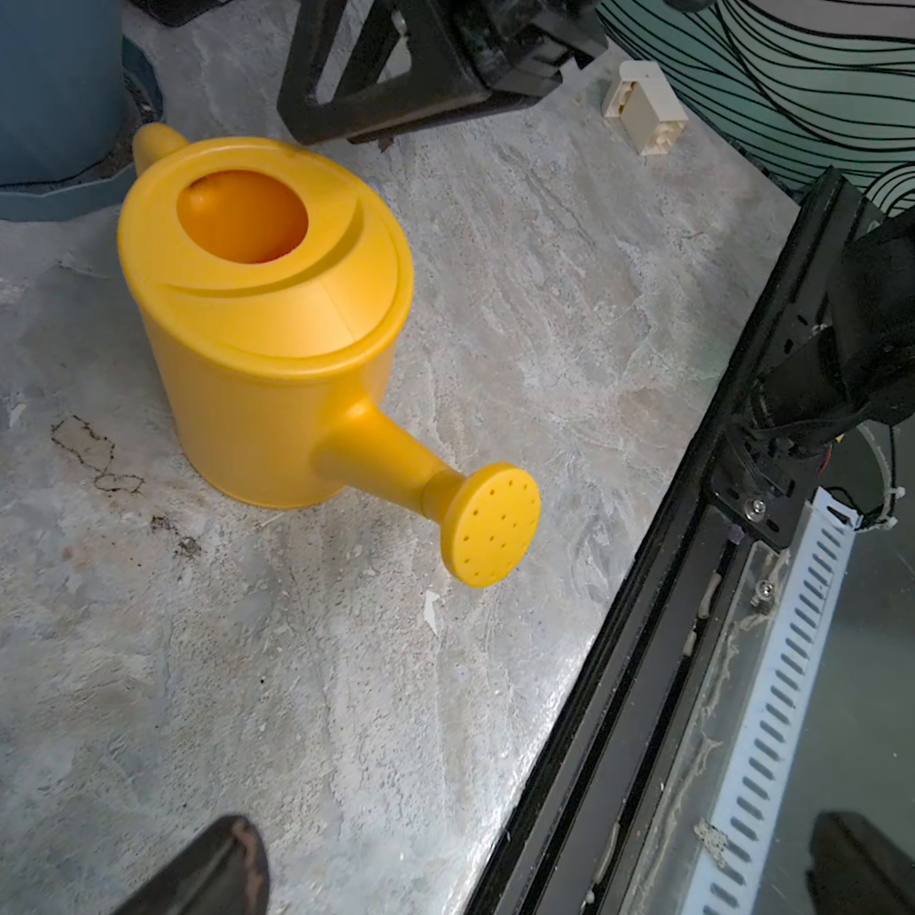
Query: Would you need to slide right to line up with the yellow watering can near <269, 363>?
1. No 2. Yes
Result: 1. No
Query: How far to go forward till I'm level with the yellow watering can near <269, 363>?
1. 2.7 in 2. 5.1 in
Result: 2. 5.1 in
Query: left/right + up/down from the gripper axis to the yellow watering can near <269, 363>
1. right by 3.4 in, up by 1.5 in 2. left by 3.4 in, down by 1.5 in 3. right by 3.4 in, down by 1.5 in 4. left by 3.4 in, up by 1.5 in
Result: 4. left by 3.4 in, up by 1.5 in
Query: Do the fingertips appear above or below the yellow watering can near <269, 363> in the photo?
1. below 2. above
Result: 1. below
